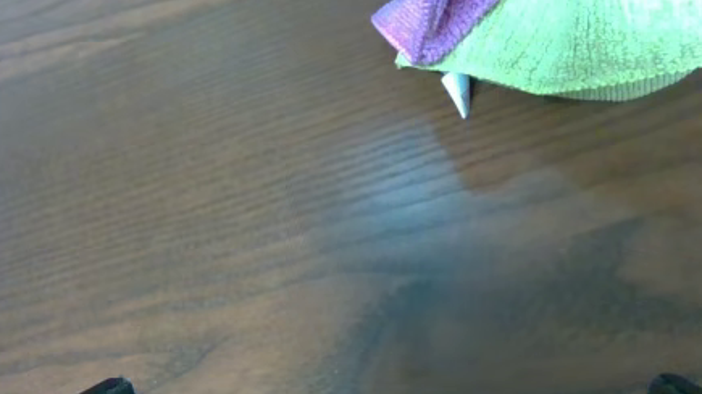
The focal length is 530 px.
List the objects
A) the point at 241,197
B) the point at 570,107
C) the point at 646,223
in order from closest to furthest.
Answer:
the point at 646,223
the point at 570,107
the point at 241,197

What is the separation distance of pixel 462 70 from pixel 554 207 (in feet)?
0.20

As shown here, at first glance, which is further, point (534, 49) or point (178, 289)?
point (178, 289)

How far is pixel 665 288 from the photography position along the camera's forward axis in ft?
0.54

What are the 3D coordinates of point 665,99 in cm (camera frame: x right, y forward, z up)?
(12.1, 19.6, 3.8)

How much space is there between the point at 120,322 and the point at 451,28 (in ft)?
0.56

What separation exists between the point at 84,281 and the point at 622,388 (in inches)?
8.35

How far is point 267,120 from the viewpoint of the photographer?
24.3cm

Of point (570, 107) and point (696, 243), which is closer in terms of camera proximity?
point (696, 243)

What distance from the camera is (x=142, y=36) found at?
294 millimetres

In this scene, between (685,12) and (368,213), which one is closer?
(685,12)

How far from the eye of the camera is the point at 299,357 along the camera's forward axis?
0.19 metres

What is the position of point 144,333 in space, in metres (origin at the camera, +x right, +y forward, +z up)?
(-0.081, 0.208, -0.054)

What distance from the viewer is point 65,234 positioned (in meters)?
0.24

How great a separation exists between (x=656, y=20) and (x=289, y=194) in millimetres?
145

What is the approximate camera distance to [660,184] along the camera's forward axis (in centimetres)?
18.1

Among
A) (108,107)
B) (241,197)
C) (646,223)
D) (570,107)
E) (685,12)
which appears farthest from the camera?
(108,107)

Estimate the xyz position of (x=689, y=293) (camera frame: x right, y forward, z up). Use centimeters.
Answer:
(11.1, 16.2, -3.1)

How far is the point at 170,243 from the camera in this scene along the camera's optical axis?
22.6cm

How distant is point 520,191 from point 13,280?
0.726ft

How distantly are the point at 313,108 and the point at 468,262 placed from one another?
0.10 metres

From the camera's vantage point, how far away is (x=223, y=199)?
0.751 ft

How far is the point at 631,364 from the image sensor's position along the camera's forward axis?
0.16m
